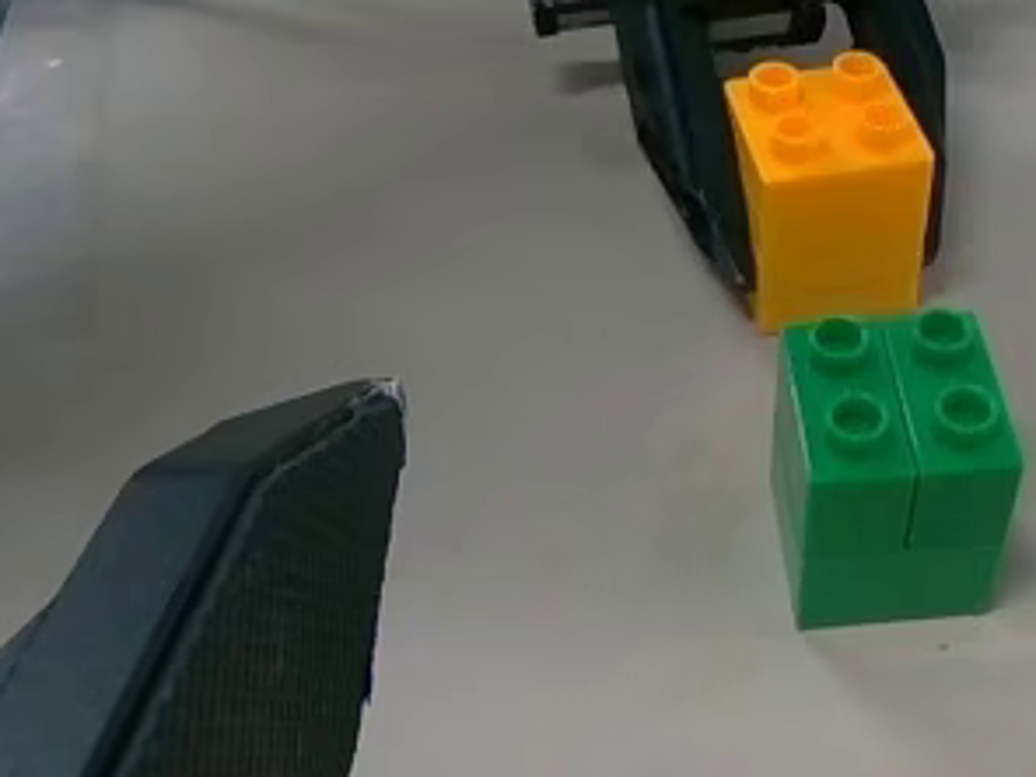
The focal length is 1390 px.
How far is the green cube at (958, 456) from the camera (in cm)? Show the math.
Physical size: about 3.4 cm
Edge pixels: (939, 308), (971, 548)
Size in the image = sqrt((971 - 939)^2 + (548 - 308)^2) = 242 px
Distance = focal length * physical size / size in the image = 1390 * 3.4 / 242 = 19.5 cm
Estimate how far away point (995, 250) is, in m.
0.269
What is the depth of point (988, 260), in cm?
26.6
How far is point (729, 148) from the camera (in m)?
0.256
